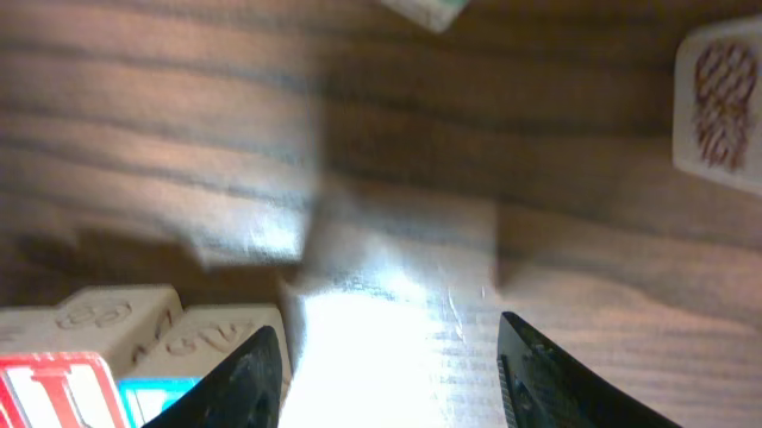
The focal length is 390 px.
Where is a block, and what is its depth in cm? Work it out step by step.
Location: (718, 90)
Edge pixels: (717, 25), (717, 182)
Span in pixels = 182 − 25 = 157 px
True span ≈ 3.2 cm
Distance from the camera = focal length × true span ÷ span in pixels = 390 × 3.2 ÷ 157 = 7.9 cm
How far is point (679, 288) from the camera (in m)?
0.103
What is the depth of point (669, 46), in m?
0.086
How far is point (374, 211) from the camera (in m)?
0.102
